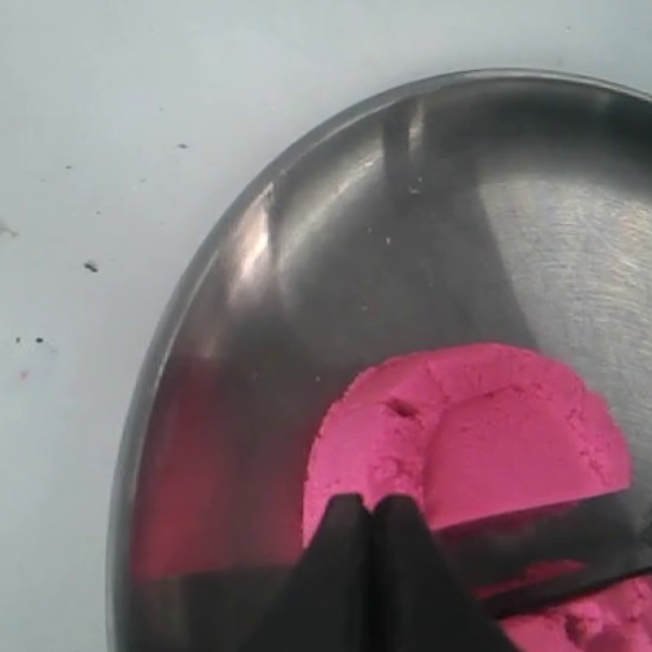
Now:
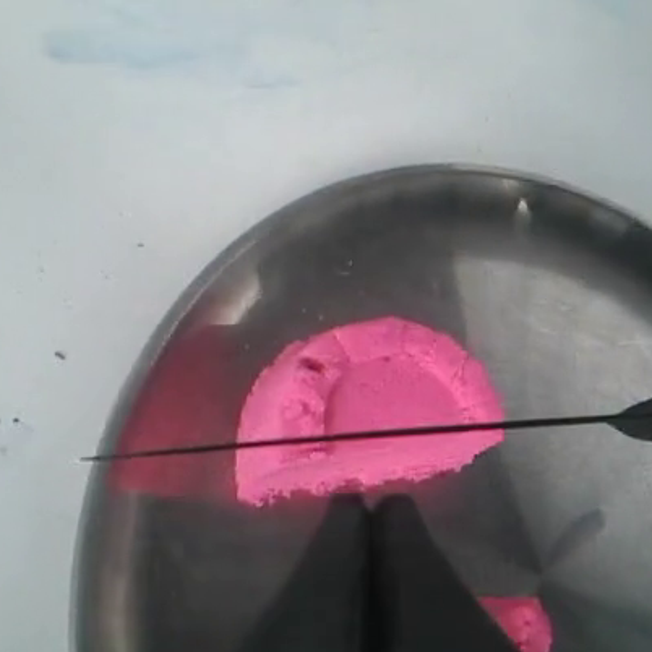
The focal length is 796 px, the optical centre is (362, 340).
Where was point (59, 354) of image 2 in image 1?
[89, 265]
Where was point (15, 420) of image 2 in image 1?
[38, 340]
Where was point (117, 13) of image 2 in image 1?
out of view
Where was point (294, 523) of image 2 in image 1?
hidden
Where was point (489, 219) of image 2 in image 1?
[576, 136]
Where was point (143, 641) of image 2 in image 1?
[190, 605]
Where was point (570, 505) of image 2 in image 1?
out of view
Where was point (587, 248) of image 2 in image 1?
out of view
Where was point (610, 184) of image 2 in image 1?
out of view
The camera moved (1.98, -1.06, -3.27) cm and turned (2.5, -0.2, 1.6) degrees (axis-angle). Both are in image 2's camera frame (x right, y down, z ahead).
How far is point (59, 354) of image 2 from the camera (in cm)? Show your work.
In image 1: (89, 265)
Lens distortion: small
Corrected for the turn = (89, 265) rotated by (-2.5, 0.2, -1.6) degrees = (91, 308)
Disparity in y = 308 - 354 = -46 px
Pixels from centre = 308 - 340 = -32 px
Depth = (focal length * move down - pixels from centre * move ahead) / disparity = (796 * (-1.06) - (-32) * (-3.27)) / (-46) = (-843.76 - 104.64) / (-46) = -948.4 / (-46) = 20.6 cm
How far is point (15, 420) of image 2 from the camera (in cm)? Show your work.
In image 1: (38, 340)
Lens distortion: small
Corrected for the turn = (38, 340) rotated by (-2.5, 0.2, -1.6) degrees = (41, 384)
Disparity in y = 384 - 420 = -36 px
Pixels from centre = 384 - 340 = 44 px
Depth = (focal length * move down - pixels from centre * move ahead) / disparity = (796 * (-1.06) - 44 * (-3.27)) / (-36) = (-843.76 - (-143.88)) / (-36) = -699.88 / (-36) = 19.4 cm
